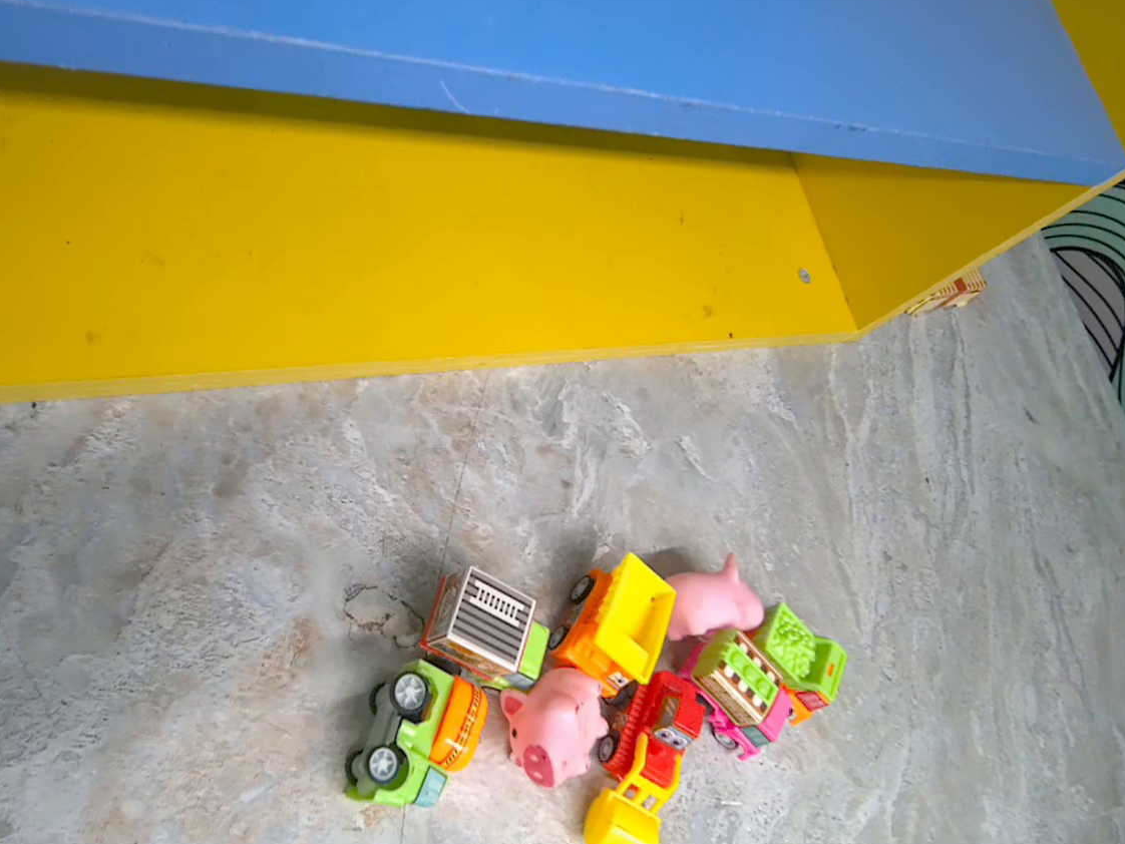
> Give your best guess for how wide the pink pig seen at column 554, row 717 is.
3.6 cm
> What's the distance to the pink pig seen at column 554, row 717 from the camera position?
23.5 cm
